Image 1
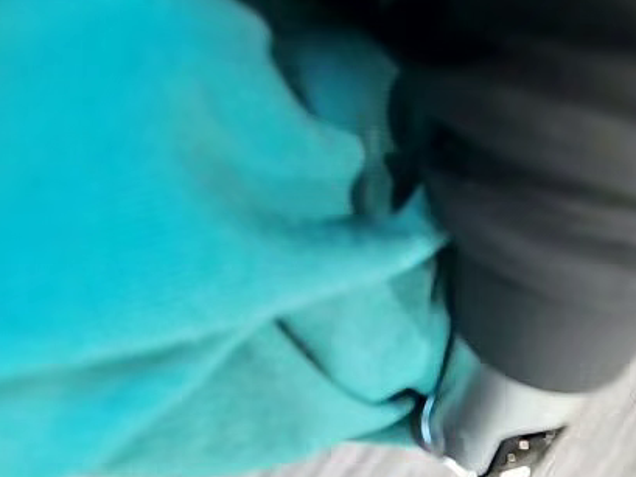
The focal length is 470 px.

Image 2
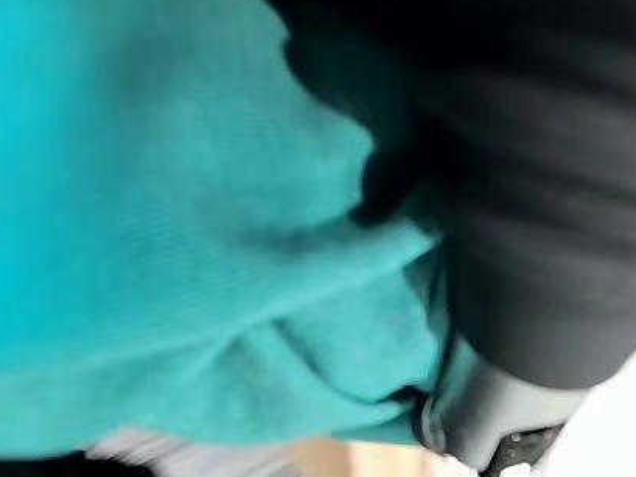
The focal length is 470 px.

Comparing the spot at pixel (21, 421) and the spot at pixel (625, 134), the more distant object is the spot at pixel (21, 421).
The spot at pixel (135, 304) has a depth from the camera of 8.6 cm.
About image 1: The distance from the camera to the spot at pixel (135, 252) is 9.2 cm.
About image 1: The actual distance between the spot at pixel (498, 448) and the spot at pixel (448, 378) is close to 3.7 cm.
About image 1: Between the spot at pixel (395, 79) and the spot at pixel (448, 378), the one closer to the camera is the spot at pixel (395, 79).
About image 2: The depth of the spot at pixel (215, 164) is 8.3 cm.
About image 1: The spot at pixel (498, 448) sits 16.7 cm from the camera.
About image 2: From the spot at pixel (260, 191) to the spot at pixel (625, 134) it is 6.0 cm.
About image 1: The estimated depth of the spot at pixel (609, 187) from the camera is 7.4 cm.
